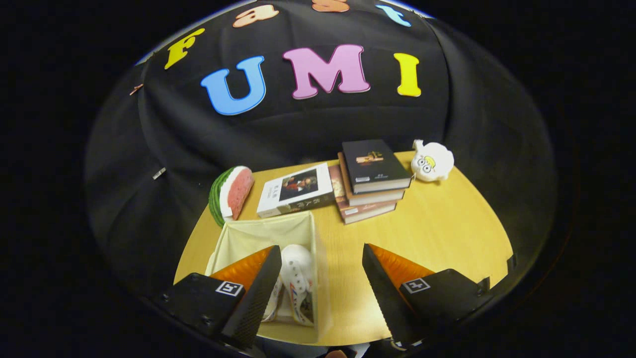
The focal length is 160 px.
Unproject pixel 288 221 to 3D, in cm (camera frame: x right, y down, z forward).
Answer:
(-6.7, 8.1, 30.8)

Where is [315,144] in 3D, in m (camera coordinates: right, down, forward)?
(-0.036, -0.230, 0.775)

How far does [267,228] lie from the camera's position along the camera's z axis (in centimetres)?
32.3

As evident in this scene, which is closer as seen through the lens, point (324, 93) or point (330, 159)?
point (324, 93)

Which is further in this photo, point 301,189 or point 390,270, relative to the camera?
point 301,189

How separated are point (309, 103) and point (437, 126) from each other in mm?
807

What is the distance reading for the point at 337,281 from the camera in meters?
0.324

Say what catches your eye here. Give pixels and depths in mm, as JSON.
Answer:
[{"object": "white-covered book", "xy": [295, 191], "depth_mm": 521}, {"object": "cream fabric storage box", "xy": [278, 229], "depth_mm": 325}, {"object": "round table", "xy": [447, 228], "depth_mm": 362}, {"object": "watermelon-slice toy", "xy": [231, 194], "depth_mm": 523}, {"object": "white plush toy", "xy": [432, 161], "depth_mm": 493}]

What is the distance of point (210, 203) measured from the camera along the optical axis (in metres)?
0.512

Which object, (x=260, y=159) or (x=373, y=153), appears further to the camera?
(x=260, y=159)

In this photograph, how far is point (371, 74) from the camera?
1.817 ft

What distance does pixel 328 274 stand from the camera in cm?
34.3

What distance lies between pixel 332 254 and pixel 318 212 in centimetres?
16.7

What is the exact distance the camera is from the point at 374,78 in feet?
1.866

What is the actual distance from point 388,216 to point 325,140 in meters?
0.510

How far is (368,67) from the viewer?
52.7 centimetres

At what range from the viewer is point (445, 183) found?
1.650ft

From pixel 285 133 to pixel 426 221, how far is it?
0.701 meters
